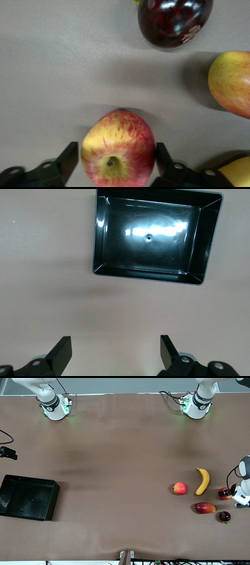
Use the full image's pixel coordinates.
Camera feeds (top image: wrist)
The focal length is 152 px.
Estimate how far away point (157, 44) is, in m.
0.136
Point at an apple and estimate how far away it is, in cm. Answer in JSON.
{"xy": [118, 149], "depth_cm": 12.7}
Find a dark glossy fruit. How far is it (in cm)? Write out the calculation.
Location: (173, 20)
Opposite edges: (138, 24), (204, 24)
Apparent size = 204 − 138 = 66 px
Actual size ≈ 5.4 cm
Depth = focal length × actual size / apparent size = 152 × 5.4 / 66 = 12.4 cm
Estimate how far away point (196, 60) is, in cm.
16.7
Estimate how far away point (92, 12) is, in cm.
16.5
